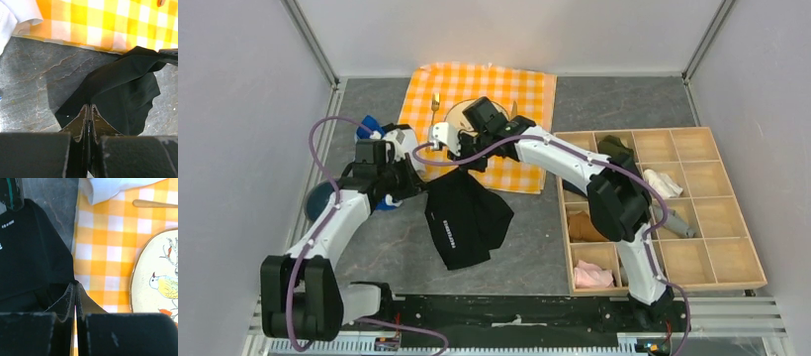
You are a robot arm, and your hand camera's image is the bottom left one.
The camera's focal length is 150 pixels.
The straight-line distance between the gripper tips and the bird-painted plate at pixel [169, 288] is 0.196 m.
